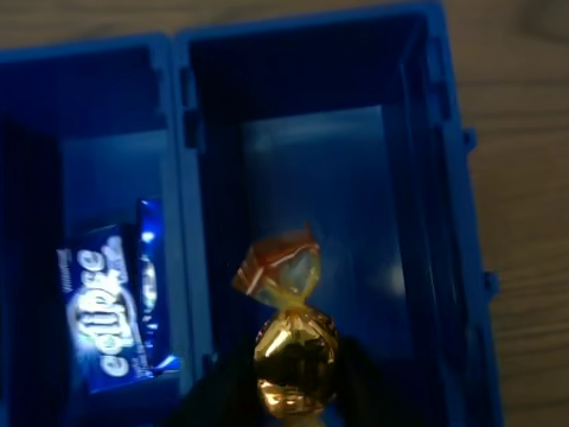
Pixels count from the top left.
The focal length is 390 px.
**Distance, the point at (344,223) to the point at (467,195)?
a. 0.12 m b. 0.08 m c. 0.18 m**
b. 0.08 m

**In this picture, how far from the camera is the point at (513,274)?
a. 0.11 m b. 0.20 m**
b. 0.20 m

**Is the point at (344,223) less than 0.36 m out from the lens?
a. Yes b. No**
a. Yes

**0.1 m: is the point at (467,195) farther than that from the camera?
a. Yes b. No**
a. Yes

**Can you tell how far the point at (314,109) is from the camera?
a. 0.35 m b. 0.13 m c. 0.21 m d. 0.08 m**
c. 0.21 m

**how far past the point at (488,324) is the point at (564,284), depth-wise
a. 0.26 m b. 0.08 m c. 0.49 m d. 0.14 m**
b. 0.08 m

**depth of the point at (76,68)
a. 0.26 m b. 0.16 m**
b. 0.16 m

